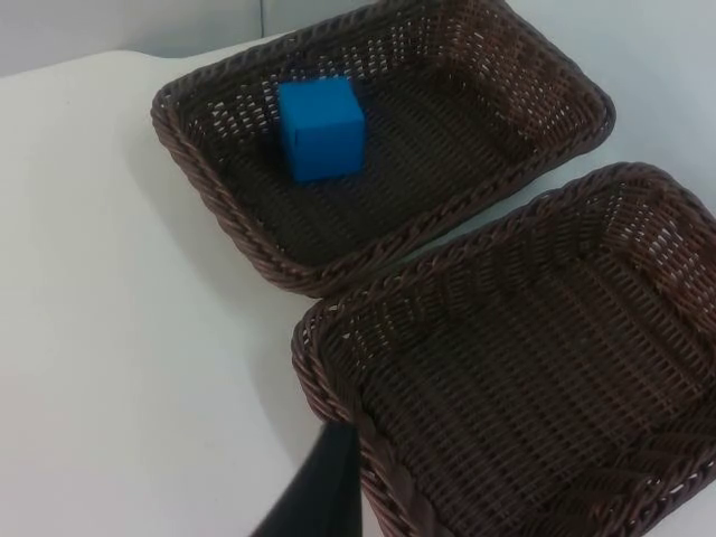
Question: Depth to the blue cube located at 320,128, please. In centimeters, please.
Answer: 46.1 centimeters.

Question: I'd like the distance from the camera to the spot at 375,380. In centimeters, please.
Answer: 43.0 centimeters.

Question: If I drew a straight line from the spot at 561,330 to the blue cube located at 320,128, how long would it be (centimeters)?
Answer: 21.2 centimeters.

Question: Of the spot at 37,516 and the spot at 561,330, which one is farther from the camera?
Answer: The spot at 561,330.

Question: What's the camera's distance to the spot at 401,308 (centimeters)?
Answer: 42.6 centimeters.

Question: depth from camera for the spot at 114,248
In centimeters, please.
Answer: 47.9 centimeters.

Question: Is it more than 98 centimeters from the camera to the spot at 411,368?
Answer: No.

Question: I'd like the distance from the camera to the spot at 62,143. In centimeters, please.
Answer: 52.2 centimeters.

